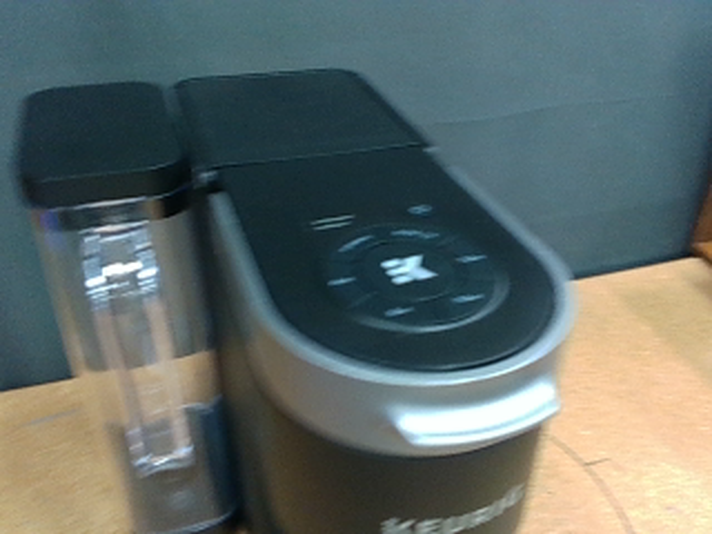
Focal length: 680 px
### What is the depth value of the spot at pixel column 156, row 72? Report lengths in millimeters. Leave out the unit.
539

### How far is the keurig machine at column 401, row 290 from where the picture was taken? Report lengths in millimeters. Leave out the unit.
244

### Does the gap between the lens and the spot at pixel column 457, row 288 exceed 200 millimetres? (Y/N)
Y.

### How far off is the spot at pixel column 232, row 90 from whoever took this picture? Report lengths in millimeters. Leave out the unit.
404

